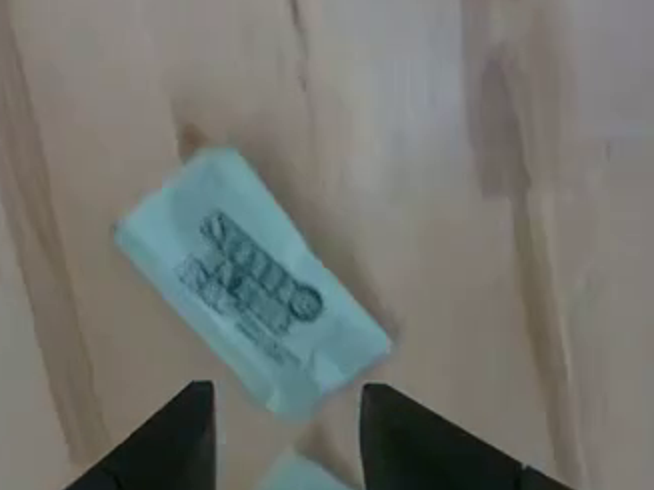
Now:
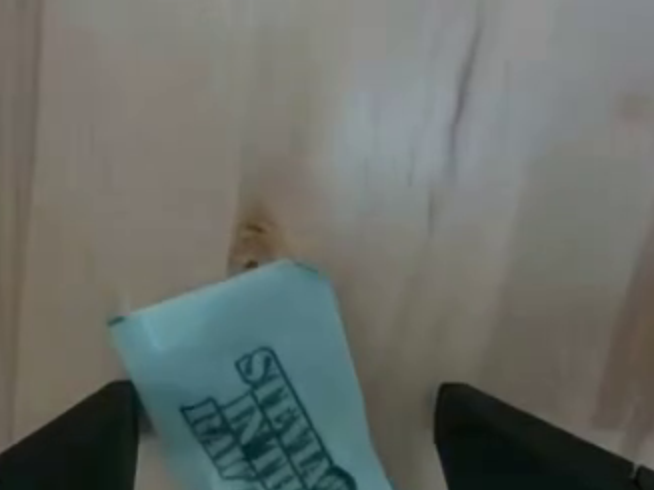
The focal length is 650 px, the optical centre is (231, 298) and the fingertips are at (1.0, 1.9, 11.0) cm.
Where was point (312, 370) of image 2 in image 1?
[261, 218]
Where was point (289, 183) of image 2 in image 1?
[201, 97]
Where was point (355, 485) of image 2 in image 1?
[319, 294]
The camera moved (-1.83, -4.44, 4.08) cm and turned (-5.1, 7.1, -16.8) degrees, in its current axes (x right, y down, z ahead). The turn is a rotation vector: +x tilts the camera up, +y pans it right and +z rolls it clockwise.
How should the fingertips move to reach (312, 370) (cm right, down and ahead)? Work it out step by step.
Same point in image 1: (261, 218)
Lens distortion: small
With the camera's turn undone = (261, 218) rotated by (5.1, -7.1, 16.8) degrees = (212, 160)
Parallax in y = 160 − 370 = -210 px
Pixels from centre = 160 − 298 = -138 px
Depth = (focal length × move down − pixels from centre × move ahead) ÷ parallax = (650 × (-4.44) − (-138) × 4.08) ÷ (-210) = (-2886 − (-563.04)) ÷ (-210) = -2322.96 ÷ (-210) = 11.1 cm
Right of the camera = (x − centre x) × depth ÷ focal length = (312 − 231) × 11.1 ÷ 650 = 1.4 cm
Down from the camera = (y − centre y) × depth ÷ focal length = (370 − 298) × 11.1 ÷ 650 = 1.2 cm
Offset = (right, down, depth) − fingertips = (1.4, 1.2, 11.1) − (1.0, 1.9, 11.0) = (0.4, -0.7, 0.1) cm
Would closing now pinch that exact spot? yes
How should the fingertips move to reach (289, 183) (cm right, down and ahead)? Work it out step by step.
Same point in image 1: (201, 97)
Lens distortion: small
With the camera's turn undone = (201, 97) rotated by (5.1, -7.1, 16.8) degrees = (189, 18)
Parallax in y = 18 − 183 = -165 px
Pixels from centre = 18 − 298 = -280 px
Depth = (focal length × move down − pixels from centre × move ahead) ÷ parallax = (650 × (-4.44) − (-280) × 4.08) ÷ (-165) = (-2886 − (-1142.4)) ÷ (-165) = -1743.6 ÷ (-165) = 10.6 cm
Right of the camera = (x − centre x) × depth ÷ focal length = (289 − 231) × 10.6 ÷ 650 = 0.9 cm
Down from the camera = (y − centre y) × depth ÷ focal length = (183 − 298) × 10.6 ÷ 650 = -1.9 cm
Offset = (right, down, depth) − fingertips = (0.9, -1.9, 10.6) − (1.0, 1.9, 11.0) = (-0.1, -3.8, -0.4) cm
Would closing now pinch that exact spot? no
